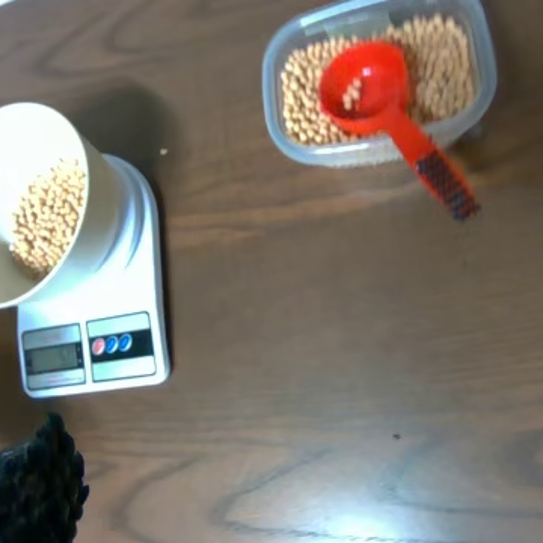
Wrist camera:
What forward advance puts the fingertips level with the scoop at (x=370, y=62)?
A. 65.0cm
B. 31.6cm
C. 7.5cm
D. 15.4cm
B
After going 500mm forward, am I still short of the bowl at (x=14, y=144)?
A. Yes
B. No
B
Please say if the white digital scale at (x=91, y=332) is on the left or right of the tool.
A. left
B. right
A
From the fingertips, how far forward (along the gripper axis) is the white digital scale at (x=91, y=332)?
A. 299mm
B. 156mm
A
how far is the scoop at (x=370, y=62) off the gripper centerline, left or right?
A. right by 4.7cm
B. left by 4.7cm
A
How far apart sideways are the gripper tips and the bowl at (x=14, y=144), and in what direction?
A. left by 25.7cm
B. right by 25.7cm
A
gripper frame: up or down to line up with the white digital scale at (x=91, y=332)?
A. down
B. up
A
